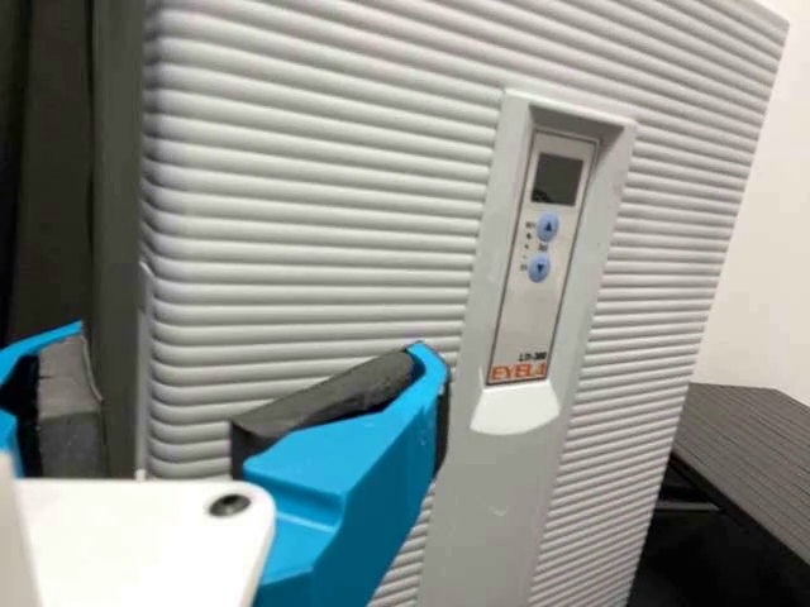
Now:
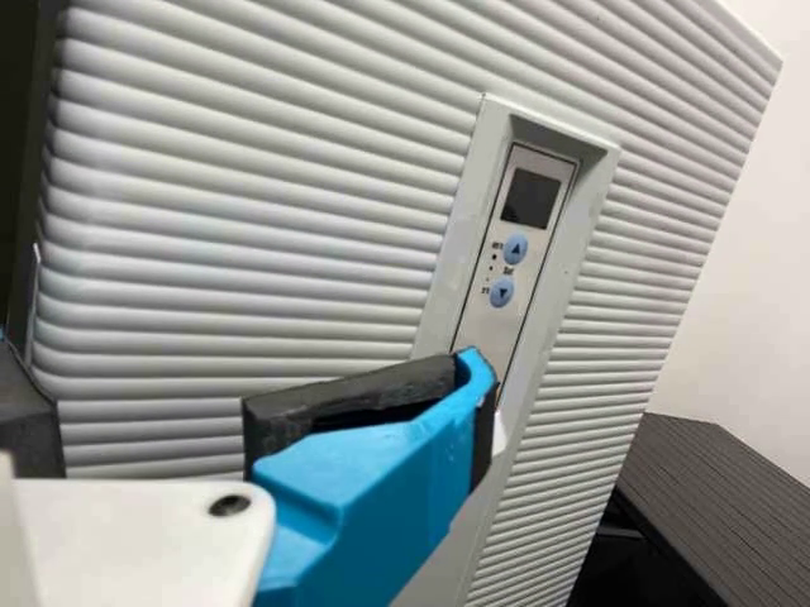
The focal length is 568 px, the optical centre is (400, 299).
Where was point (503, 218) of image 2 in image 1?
[533, 199]
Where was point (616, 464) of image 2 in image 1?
[670, 427]
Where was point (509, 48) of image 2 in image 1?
[521, 46]
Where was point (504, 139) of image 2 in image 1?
[526, 129]
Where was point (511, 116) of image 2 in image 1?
[531, 107]
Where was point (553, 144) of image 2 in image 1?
[572, 127]
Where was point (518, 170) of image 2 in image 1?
[542, 154]
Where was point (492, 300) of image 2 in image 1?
[531, 276]
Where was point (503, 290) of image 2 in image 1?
[540, 265]
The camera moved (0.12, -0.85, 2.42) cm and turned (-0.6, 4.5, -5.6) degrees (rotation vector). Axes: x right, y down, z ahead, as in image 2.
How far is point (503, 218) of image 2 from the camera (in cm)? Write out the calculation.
Same point in image 1: (533, 199)
Lens distortion: small
Corrected for the turn = (533, 199) rotated by (0.6, -4.5, 5.6) degrees = (496, 206)
Disparity in y = 206 - 218 = -12 px
Pixels from centre = 206 - 299 = -93 px
Depth = (focal length × move down - pixels from centre × move ahead) / disparity = (568 × (-0.85) - (-93) × 2.42) / (-12) = (-482.8 - (-225.06)) / (-12) = -257.74 / (-12) = 21.5 cm
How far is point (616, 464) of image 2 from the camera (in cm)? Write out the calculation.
Same point in image 1: (670, 427)
Lens distortion: small
Corrected for the turn = (670, 427) rotated by (0.6, -4.5, 5.6) degrees = (604, 439)
Disparity in y = 439 - 464 = -25 px
Pixels from centre = 439 - 299 = 140 px
Depth = (focal length × move down - pixels from centre × move ahead) / disparity = (568 × (-0.85) - 140 × 2.42) / (-25) = (-482.8 - 338.8) / (-25) = -821.6 / (-25) = 32.9 cm
